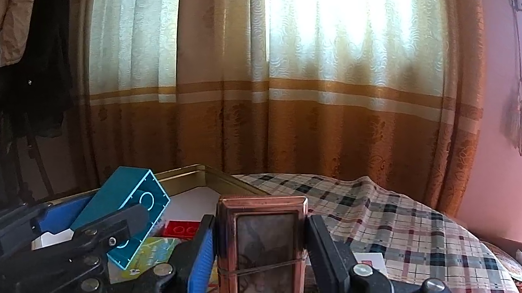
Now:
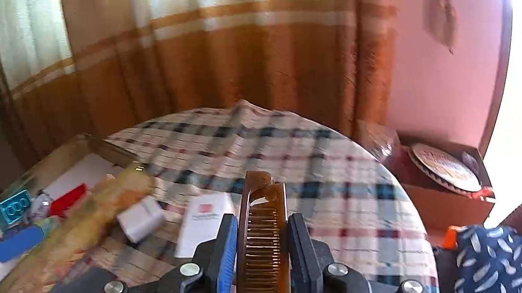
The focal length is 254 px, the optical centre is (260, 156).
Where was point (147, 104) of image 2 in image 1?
[240, 157]
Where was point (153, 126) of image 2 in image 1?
[271, 180]
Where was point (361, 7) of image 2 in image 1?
[459, 107]
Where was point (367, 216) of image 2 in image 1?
[482, 280]
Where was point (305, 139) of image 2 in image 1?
[423, 218]
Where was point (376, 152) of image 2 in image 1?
hidden
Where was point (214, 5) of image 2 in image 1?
[332, 80]
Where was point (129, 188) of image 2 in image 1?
hidden
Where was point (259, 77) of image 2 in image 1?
[360, 158]
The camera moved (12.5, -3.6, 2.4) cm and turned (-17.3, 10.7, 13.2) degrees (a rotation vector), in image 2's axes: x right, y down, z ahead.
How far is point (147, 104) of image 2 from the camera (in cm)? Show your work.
In image 1: (240, 157)
Lens distortion: too large to triangulate
Depth by eye ≈ 77.6 cm
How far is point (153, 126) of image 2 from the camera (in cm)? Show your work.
In image 1: (271, 180)
Lens distortion: too large to triangulate
Depth by eye ≈ 43.2 cm
